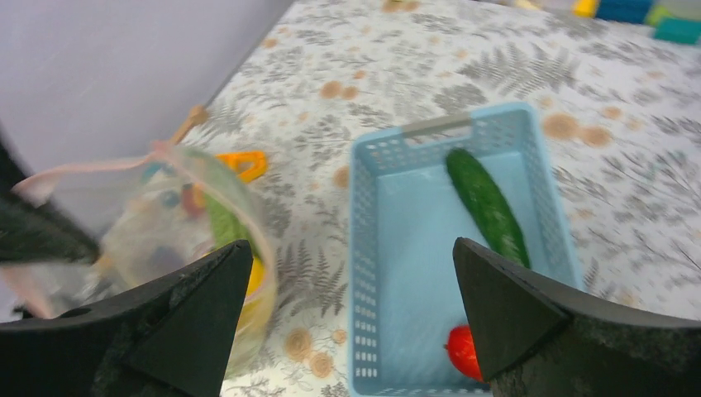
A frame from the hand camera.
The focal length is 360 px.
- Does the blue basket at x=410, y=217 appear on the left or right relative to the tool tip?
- Easy: right.
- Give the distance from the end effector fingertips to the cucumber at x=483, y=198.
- The cucumber at x=483, y=198 is 28.8 cm away.
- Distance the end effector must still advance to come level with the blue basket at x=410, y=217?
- 20.3 cm more.
